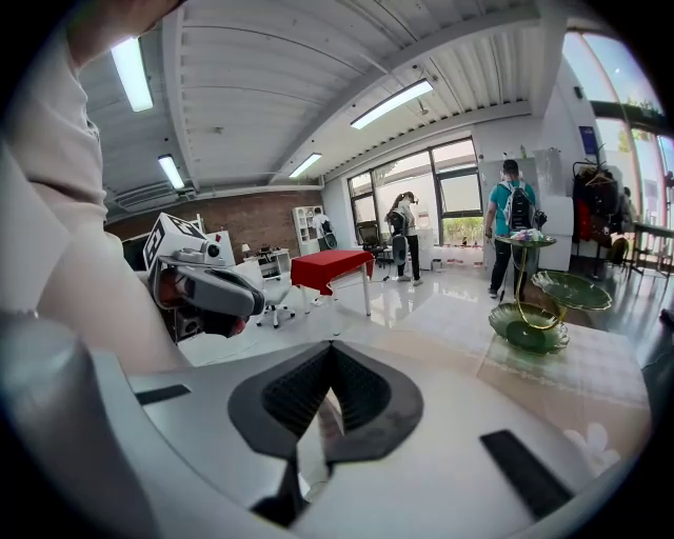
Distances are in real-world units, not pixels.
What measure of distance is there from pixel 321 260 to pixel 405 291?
4.923 ft

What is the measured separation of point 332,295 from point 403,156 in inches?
146.92

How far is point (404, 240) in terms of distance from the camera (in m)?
2.368

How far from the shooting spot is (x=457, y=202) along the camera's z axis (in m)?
2.649

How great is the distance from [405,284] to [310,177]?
14.568 ft

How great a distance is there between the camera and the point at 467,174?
2.299 meters

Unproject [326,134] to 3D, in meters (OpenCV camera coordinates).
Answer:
(-0.127, -2.500, 2.533)

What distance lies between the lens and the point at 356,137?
2778 millimetres

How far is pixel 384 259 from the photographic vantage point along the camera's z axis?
4.063 meters

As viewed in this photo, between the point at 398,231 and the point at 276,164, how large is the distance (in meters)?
3.203

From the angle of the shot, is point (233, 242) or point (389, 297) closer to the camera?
point (389, 297)

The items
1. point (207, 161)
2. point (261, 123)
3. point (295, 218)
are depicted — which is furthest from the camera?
point (295, 218)

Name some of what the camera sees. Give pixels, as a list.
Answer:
- stand (537, 317)

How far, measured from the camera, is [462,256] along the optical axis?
2.456 m

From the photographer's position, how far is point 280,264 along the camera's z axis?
4296 millimetres

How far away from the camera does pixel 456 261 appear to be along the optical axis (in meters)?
2.571

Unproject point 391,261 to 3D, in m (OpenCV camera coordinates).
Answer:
(1.479, -0.094, 3.958)
